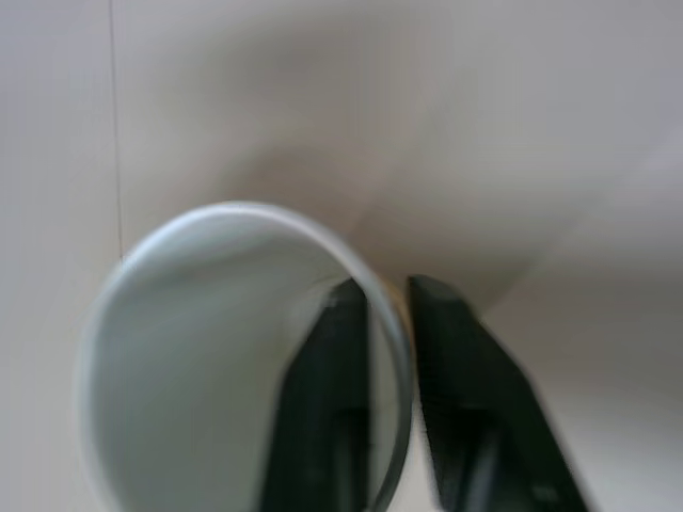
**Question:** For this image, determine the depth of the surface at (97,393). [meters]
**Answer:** 0.094

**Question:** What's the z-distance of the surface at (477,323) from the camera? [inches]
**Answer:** 2.8

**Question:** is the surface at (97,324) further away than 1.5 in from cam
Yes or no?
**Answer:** Yes.

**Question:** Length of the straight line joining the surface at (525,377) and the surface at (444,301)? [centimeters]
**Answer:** 1.8

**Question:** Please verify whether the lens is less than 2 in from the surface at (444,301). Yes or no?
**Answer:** No.

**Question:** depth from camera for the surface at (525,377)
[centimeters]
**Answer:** 6.6

